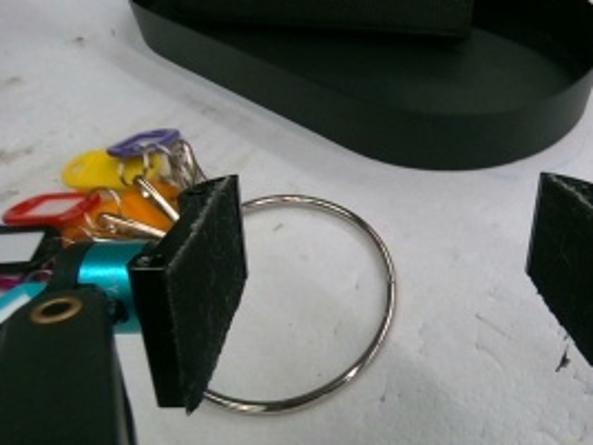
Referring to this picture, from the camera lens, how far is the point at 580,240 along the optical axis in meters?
0.085

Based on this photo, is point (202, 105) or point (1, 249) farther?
point (202, 105)

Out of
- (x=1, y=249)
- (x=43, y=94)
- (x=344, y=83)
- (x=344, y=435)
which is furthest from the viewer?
(x=43, y=94)

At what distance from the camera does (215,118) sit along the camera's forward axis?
0.251m

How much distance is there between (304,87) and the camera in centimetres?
21.6

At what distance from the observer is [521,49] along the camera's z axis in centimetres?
25.9

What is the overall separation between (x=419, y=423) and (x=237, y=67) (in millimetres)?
186

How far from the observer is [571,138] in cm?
20.7

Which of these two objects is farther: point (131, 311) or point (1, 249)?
point (1, 249)

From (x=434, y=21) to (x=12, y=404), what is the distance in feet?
0.876

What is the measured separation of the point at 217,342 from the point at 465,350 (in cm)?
8.9

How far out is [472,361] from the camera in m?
0.144

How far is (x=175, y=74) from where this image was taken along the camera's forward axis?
0.284m

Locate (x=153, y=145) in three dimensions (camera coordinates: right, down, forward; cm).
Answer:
(-5.7, -3.1, 20.2)

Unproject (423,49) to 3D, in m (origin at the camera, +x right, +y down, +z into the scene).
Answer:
(0.073, -0.099, 0.271)

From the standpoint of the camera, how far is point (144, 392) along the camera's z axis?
0.506ft

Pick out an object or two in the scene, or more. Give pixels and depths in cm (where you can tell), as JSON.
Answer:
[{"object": "large metal key ring", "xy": [383, 302]}, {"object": "black oval tray", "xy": [401, 91], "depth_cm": 24.6}, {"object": "white worktop", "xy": [501, 412], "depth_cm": 13.3}]

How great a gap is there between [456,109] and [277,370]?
0.152 metres
